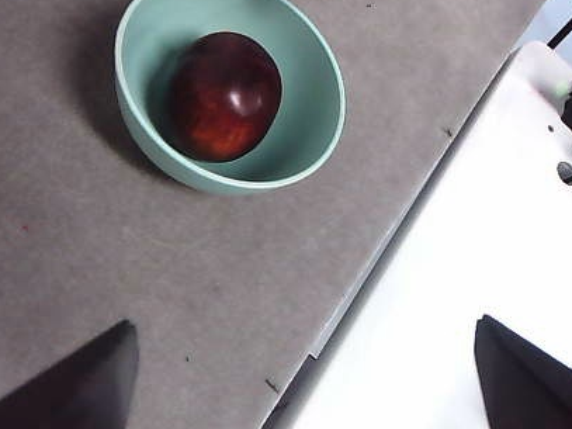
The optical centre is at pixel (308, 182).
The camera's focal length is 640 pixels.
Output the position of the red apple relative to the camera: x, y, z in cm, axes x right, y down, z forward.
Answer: [-3.9, -4.8, 30.8]
